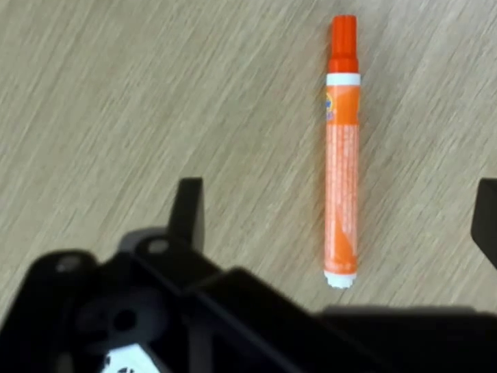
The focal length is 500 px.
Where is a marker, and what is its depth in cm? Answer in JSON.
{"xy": [341, 165], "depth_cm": 23.8}
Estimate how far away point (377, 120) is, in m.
0.251
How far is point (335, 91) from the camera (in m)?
0.237
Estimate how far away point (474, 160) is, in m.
0.248
